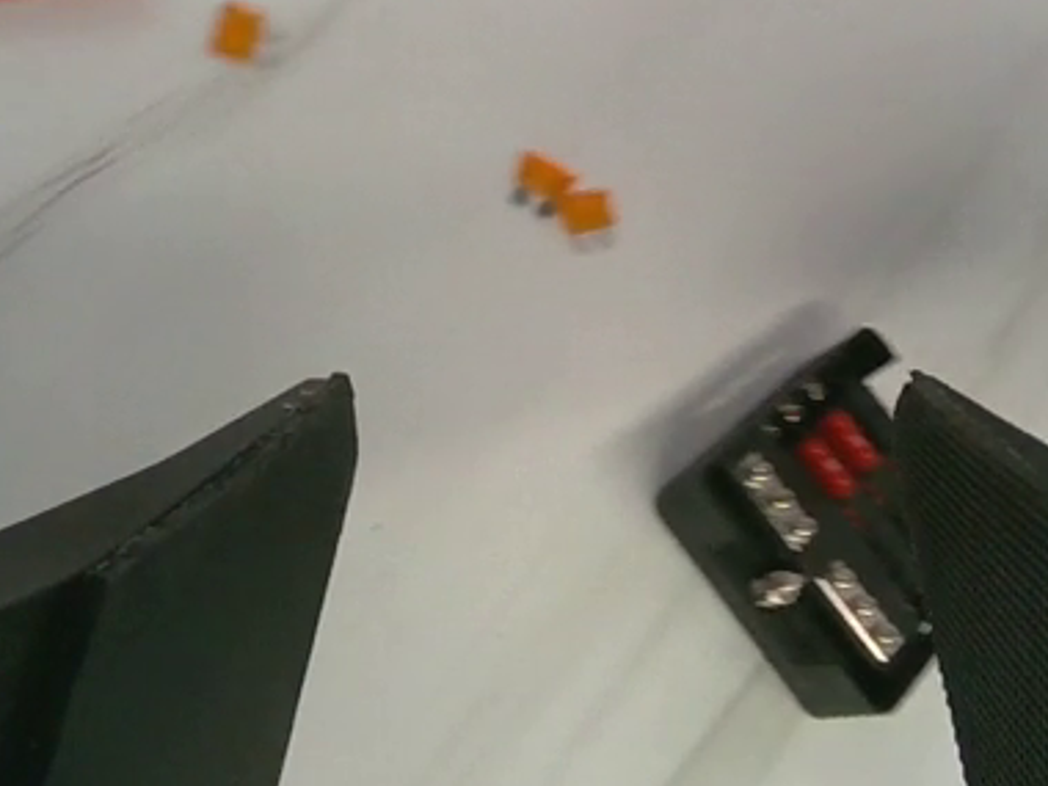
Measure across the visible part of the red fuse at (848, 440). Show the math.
Real span ≈ 2.1 cm
Endpoints: (828, 415), (872, 469)
Span in pixels = √((872 - 828)² + (469 - 415)²) = 70 px
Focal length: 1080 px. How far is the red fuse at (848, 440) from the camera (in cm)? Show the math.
Depth = focal length × real span / span in pixels = 1080 × 2.1 / 70 = 32.4 cm
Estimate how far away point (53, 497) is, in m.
0.265
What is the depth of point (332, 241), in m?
0.321
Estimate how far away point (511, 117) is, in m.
0.365
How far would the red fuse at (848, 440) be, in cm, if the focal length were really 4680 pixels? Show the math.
Depth = focal length × real span / span in pixels = 4680 × 2.1 / 70 = 140.4 cm
